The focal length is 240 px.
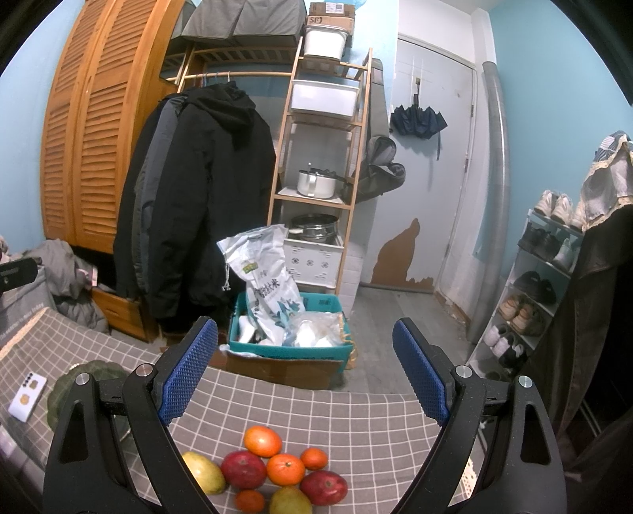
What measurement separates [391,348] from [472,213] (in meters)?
1.147

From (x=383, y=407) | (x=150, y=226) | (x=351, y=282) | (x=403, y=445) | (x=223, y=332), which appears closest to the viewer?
(x=403, y=445)

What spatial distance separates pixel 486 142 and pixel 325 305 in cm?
163.5

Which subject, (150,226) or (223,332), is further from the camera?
(223,332)

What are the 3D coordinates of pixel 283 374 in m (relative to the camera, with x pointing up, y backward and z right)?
(-0.347, -0.653, -0.067)

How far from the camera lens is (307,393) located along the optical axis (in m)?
0.444

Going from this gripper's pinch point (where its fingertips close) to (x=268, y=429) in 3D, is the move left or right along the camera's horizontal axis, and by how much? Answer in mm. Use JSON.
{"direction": "left", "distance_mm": 64}

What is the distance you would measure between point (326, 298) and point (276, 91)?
959 mm

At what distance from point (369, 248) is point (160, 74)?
1.635 m

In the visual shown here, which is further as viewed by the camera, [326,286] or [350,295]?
[350,295]

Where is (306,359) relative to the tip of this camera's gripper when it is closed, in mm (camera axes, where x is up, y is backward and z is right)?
(-254, -508, 0)

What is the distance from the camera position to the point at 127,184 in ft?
2.021

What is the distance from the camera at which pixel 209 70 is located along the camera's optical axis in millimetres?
871

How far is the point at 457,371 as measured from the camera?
0.068m

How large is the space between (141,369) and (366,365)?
1.141 metres

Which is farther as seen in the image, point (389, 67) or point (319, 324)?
point (389, 67)

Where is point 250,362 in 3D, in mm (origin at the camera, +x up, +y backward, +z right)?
(-300, -626, -157)

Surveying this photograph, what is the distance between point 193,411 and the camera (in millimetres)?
354

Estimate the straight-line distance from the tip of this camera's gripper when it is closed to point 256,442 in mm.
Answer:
320

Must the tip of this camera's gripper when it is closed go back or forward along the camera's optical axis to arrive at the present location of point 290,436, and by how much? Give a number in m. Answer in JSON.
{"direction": "forward", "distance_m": 0.236}

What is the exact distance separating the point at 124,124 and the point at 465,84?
216.1 cm

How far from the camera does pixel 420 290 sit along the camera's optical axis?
1.833 m

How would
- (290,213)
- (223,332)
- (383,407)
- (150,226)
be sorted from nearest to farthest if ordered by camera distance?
(383,407) < (150,226) < (223,332) < (290,213)

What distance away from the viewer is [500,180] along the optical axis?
3.544 feet

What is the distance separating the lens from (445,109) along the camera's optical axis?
133.7cm

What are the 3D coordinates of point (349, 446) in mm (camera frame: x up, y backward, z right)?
(-360, -352, 81)

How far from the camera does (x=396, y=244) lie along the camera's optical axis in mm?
1714
